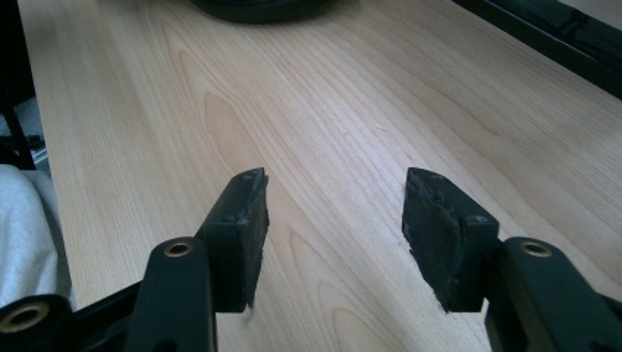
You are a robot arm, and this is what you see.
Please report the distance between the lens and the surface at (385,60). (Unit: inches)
8.6 inches
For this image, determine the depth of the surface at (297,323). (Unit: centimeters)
15.7 centimeters
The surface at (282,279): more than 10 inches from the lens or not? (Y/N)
N
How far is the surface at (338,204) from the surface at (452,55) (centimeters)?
12.9 centimeters
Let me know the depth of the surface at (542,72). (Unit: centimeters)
19.3 centimeters
